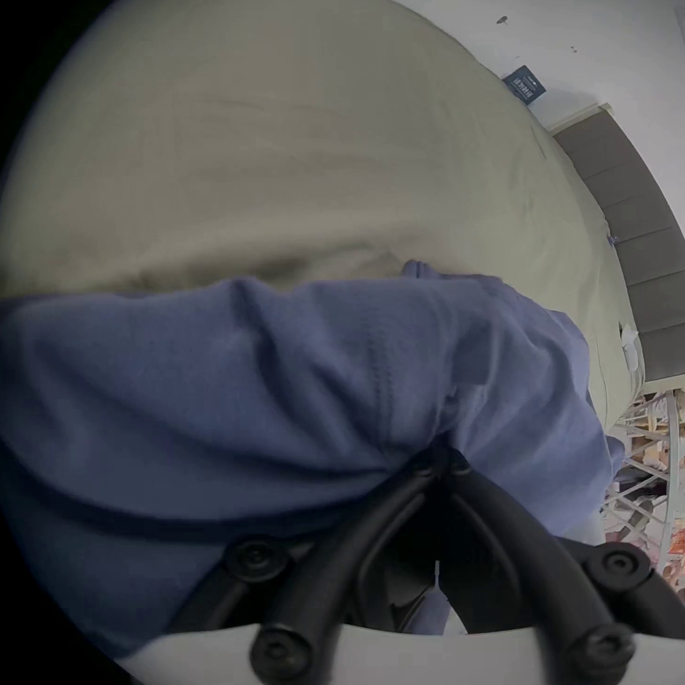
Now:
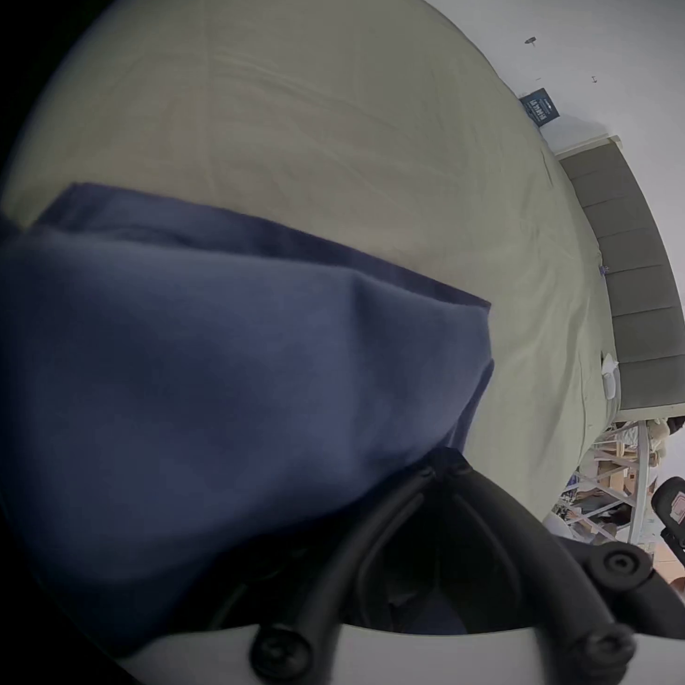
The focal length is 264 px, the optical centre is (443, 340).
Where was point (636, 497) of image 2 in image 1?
[670, 472]
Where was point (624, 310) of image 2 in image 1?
[638, 278]
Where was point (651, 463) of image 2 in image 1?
[682, 434]
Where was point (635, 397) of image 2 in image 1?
[659, 366]
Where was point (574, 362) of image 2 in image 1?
[588, 334]
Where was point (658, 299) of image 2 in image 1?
[671, 263]
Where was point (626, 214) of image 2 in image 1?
[628, 180]
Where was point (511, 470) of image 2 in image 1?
hidden
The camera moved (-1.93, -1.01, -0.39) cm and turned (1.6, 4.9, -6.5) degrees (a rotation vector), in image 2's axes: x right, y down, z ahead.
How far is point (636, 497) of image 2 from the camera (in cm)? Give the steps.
Same point in image 1: (670, 472)
Lens distortion: too large to triangulate
Depth by eye: about 61.1 cm
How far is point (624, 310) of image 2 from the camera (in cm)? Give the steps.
Same point in image 1: (638, 278)
Lens distortion: too large to triangulate
Depth by eye: about 76.9 cm
